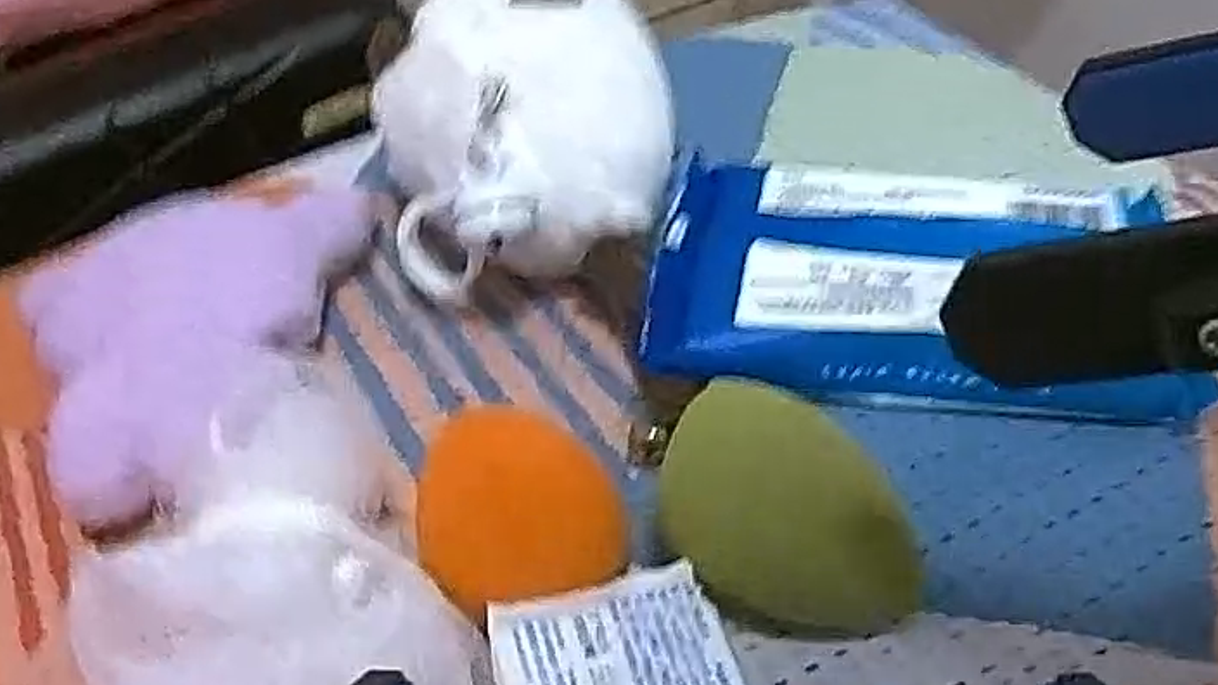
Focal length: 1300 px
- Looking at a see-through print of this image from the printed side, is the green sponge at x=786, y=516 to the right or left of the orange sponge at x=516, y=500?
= right
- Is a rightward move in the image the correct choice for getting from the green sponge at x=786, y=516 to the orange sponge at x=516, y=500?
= no
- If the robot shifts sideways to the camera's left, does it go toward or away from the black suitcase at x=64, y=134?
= toward
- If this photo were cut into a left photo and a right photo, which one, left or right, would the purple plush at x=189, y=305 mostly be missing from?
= right
